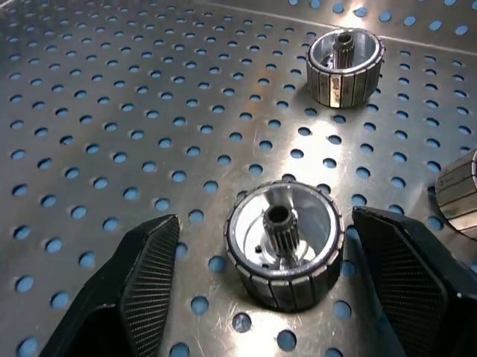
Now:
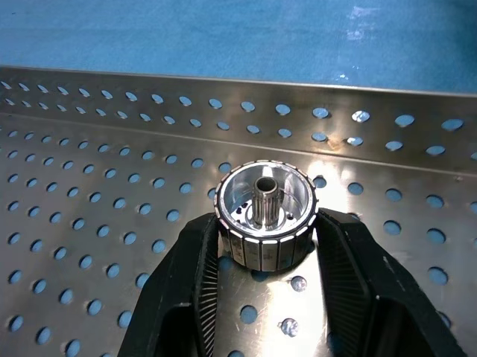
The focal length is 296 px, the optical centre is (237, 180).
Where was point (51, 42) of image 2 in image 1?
out of view
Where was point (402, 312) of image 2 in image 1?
on the gripper
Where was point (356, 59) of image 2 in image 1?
out of view
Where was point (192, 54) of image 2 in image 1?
out of view
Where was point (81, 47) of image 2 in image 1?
out of view
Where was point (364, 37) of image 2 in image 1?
out of view
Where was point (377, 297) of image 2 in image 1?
on the gripper
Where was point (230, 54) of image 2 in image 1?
out of view
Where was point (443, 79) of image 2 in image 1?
out of view
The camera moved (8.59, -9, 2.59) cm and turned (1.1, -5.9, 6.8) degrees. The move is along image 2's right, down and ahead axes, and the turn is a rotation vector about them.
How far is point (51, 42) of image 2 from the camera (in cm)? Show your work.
In image 1: out of view, so can't triangulate
Depth ≈ 24.2 cm
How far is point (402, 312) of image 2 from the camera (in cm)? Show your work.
In image 1: it moves with the camera, so can't triangulate
Depth ≈ 6.0 cm
